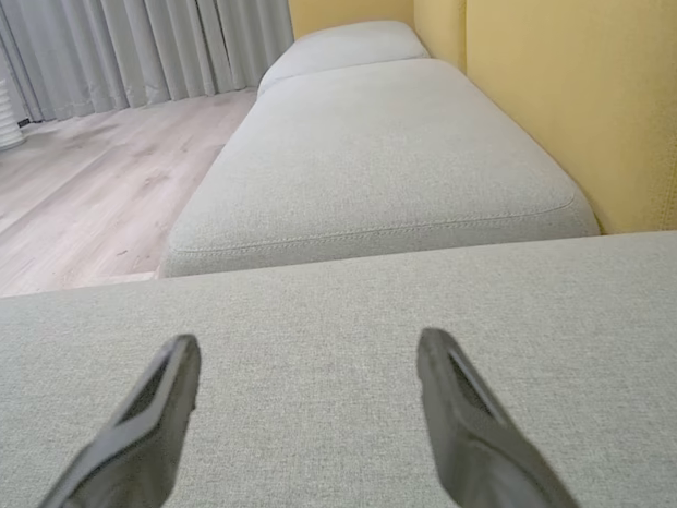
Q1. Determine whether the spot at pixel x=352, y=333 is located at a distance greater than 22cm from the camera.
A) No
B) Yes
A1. B) Yes

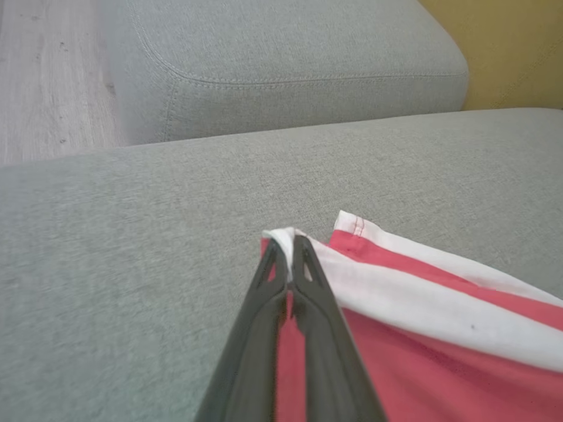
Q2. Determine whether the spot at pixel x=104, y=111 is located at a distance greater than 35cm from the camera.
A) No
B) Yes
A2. B) Yes

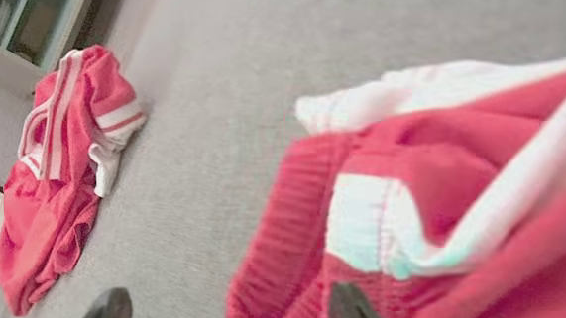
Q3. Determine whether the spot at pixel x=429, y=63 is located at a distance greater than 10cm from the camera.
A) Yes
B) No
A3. A) Yes

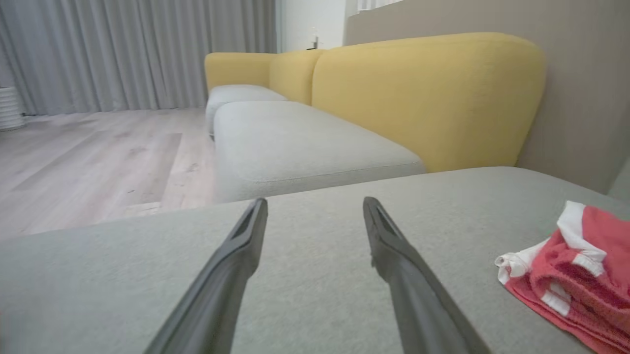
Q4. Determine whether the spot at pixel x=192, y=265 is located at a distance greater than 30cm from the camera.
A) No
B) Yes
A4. A) No

